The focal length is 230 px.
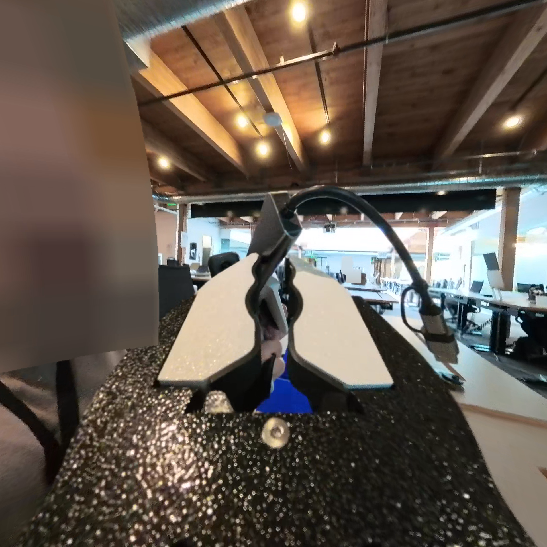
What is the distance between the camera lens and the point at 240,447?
0.047 metres

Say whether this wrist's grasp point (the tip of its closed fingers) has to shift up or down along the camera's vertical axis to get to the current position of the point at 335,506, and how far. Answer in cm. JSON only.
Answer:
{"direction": "down", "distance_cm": 5.0}

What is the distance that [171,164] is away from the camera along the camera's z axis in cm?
496.9

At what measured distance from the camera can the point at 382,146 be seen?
169.57 inches

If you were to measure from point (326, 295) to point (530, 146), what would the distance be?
580.3cm

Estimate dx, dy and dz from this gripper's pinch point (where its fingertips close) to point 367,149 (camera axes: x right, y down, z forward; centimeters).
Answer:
(157.6, -207.0, 371.1)

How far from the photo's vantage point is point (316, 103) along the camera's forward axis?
3.401 metres

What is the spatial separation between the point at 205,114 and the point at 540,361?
573.5 cm

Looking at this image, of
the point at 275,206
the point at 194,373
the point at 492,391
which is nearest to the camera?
the point at 194,373

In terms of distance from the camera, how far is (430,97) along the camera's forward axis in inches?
122.85

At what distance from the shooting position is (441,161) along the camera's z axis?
13.198 feet

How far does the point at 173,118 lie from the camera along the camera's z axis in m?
3.751

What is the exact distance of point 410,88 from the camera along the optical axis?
2.986 metres

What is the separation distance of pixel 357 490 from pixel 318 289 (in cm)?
6.6

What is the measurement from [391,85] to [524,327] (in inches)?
136.77

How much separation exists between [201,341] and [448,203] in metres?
5.878

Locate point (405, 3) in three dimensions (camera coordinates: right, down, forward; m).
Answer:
(1.178, -2.416, 2.052)

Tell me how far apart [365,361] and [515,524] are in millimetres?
37

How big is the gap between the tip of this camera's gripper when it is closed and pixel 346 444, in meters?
0.107

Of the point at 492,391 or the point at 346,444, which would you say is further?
the point at 492,391

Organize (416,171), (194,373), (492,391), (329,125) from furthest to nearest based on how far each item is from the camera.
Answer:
(416,171) > (329,125) > (492,391) > (194,373)

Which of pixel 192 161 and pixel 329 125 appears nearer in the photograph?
pixel 329 125

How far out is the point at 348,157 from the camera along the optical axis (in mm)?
4733

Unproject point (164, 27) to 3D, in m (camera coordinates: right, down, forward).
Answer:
(-0.779, -1.757, 1.637)

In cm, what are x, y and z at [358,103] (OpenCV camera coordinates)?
(123.5, -246.0, 332.2)

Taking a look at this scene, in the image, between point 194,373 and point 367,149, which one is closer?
point 194,373

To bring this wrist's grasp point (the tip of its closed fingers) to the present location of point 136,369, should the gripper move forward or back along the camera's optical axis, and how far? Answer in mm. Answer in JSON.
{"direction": "back", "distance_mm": 78}
